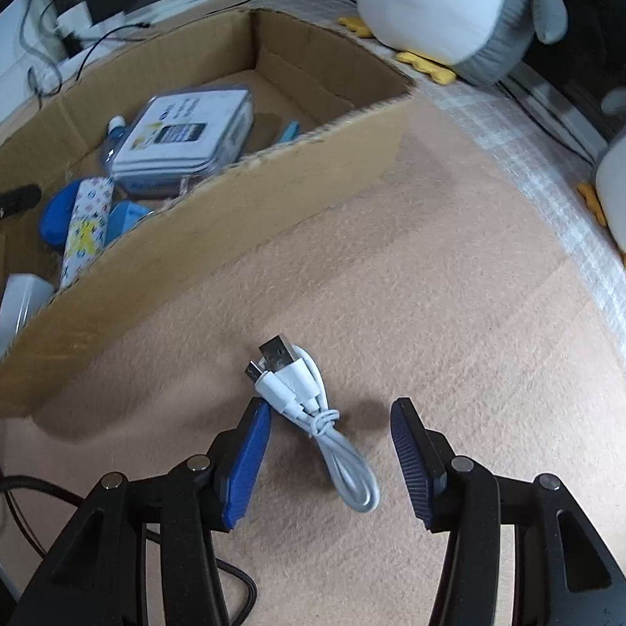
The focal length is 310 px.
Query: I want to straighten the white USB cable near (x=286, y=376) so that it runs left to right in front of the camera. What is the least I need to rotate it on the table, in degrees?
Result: 54
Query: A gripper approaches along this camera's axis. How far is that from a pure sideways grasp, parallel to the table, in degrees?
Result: 75
